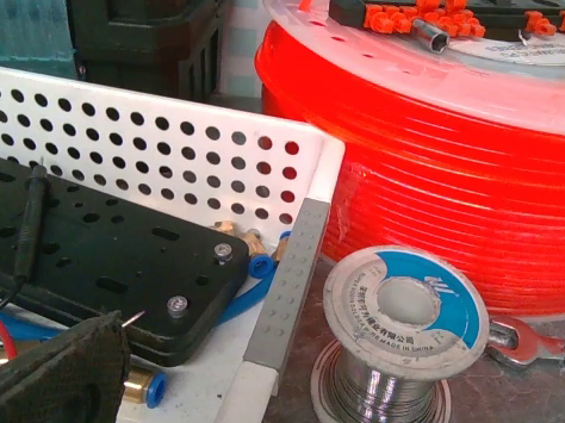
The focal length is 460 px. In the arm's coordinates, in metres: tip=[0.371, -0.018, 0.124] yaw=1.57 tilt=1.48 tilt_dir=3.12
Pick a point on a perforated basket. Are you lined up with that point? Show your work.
Perforated basket: pixel (193, 161)
Spot straight below the gripper: (333, 336)
Offset right in the image ≈ -0.073 m
Offset up in the image ≈ 0.162 m
Image right, in the arm's axes = (cos(yaw), sin(yaw)) = (cos(1.57), sin(1.57)) = (0.001, 1.000)
Image up, in the arm's axes = (-sin(yaw), cos(yaw)) = (-1.000, 0.001)
Move = offset right · image right + offset up · image up = -0.073 · (0.001, 1.000) + 0.162 · (-1.000, 0.001) = (-0.162, -0.073) m
Goal = tip + move = (0.371, -0.018) + (-0.162, -0.073) = (0.209, -0.091) m
Distance to move = √((-0.162)² + (-0.073)²) = 0.178 m
Lined up (within 0.02 m)? 0.178 ≥ 0.02, so no
